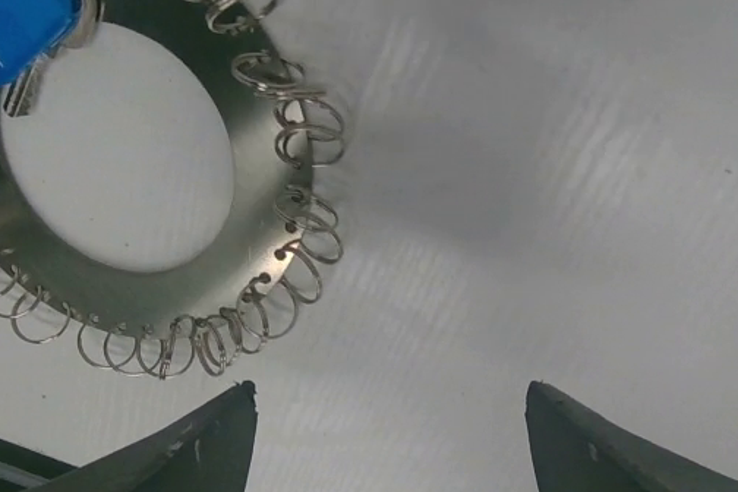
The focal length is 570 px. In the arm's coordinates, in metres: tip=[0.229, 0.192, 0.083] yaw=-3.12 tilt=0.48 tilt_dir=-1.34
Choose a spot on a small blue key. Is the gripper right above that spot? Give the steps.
Small blue key: pixel (21, 15)
Where the gripper would land: (412, 300)
Error right in the picture ≈ -0.123 m
Error up in the picture ≈ 0.096 m
Picture right, in the arm's axes = (cos(yaw), sin(yaw)) = (cos(-3.12), sin(-3.12)) = (-1.000, -0.022)
Picture up, in the arm's axes = (-sin(yaw), cos(yaw)) = (0.022, -1.000)
Move = error right × picture right + error up × picture up = -0.123 × (-1.000, -0.022) + 0.096 × (0.022, -1.000) = (0.125, -0.093) m
Goal = tip + move = (0.229, 0.192) + (0.125, -0.093) = (0.354, 0.099) m
Length of the move = √(0.125² + (-0.093)²) = 0.156 m
Lined up (within 0.02 m)? 0.156 ≥ 0.02, so no
